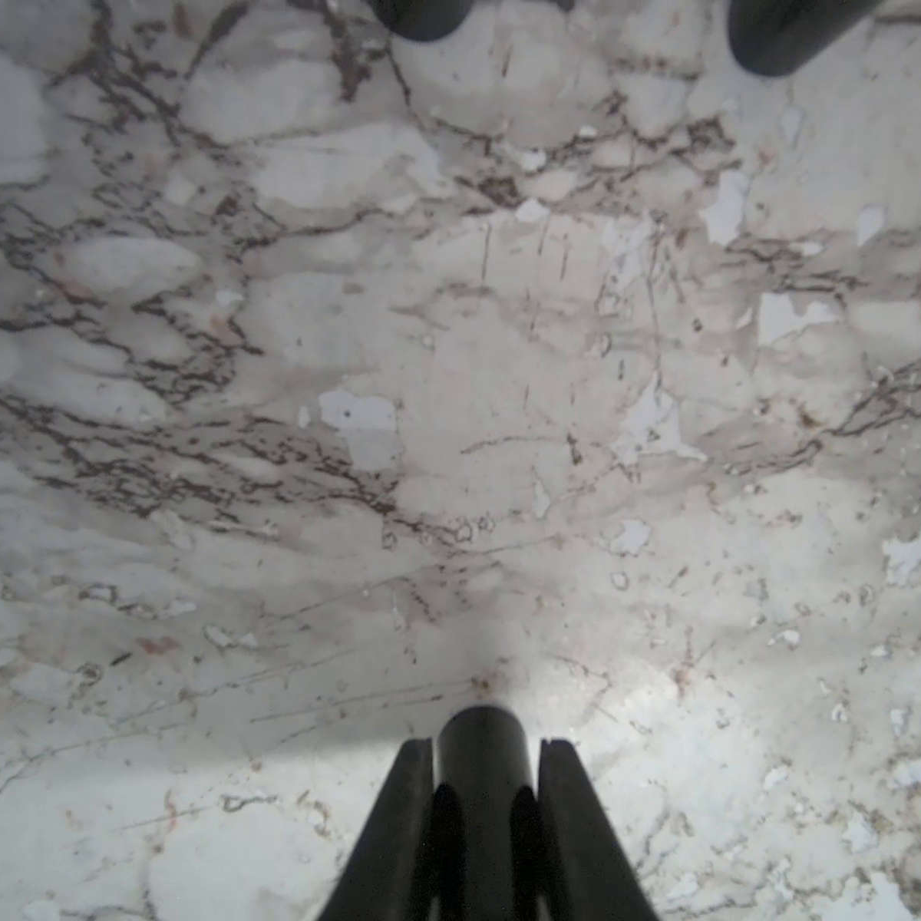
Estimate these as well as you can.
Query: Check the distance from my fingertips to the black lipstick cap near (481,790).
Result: 8 mm
